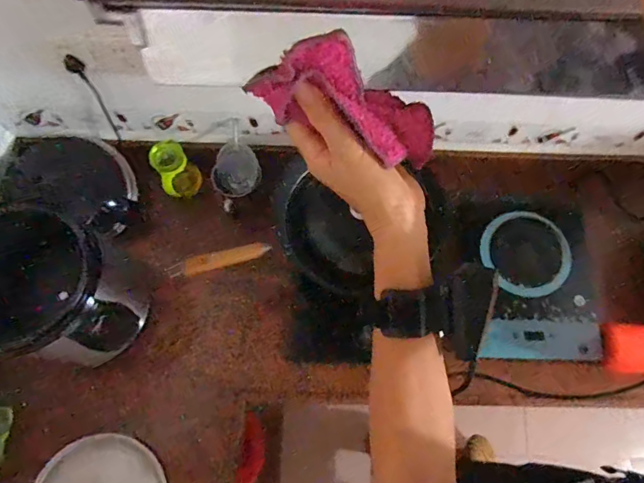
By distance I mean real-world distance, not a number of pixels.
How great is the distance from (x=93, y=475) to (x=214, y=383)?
27.9 cm

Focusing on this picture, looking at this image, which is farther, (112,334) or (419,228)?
(112,334)

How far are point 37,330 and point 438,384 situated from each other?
94.6 cm

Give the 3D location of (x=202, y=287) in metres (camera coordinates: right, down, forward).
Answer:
(-0.265, 0.107, 1.012)

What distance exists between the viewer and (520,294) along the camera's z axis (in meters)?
0.955

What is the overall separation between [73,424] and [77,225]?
0.441 m

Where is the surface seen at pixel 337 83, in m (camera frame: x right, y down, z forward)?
(0.013, -0.112, 0.316)

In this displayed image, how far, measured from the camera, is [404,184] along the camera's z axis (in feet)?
1.048

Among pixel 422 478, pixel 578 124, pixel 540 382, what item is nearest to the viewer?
pixel 422 478

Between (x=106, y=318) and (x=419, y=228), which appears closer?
(x=419, y=228)

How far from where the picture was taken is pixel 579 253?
0.970 m

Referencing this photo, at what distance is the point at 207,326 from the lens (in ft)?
3.324

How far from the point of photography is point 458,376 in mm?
944

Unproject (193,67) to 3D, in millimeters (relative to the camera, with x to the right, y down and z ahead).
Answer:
(-226, -311, 827)

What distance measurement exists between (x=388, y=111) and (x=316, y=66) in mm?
64

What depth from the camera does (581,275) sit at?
95.6 centimetres

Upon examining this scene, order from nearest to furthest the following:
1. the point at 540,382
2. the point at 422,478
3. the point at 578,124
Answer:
the point at 422,478 → the point at 540,382 → the point at 578,124

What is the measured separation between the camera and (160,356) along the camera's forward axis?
99.5cm

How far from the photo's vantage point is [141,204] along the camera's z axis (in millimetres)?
1134

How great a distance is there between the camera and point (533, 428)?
164.1cm

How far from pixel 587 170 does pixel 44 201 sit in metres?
1.232

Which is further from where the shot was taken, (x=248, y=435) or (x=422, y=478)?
(x=248, y=435)

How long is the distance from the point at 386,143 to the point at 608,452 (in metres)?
1.913
